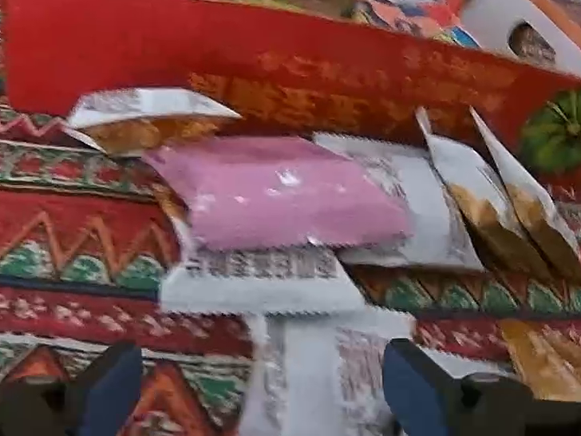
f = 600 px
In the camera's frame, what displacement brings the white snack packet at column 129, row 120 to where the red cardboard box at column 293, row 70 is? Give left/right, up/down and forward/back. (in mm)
right 60, then up 30, then forward 53

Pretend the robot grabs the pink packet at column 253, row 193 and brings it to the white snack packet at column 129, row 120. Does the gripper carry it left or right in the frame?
left

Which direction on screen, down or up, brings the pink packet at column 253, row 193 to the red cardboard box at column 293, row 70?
up

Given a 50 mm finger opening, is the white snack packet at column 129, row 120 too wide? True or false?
False

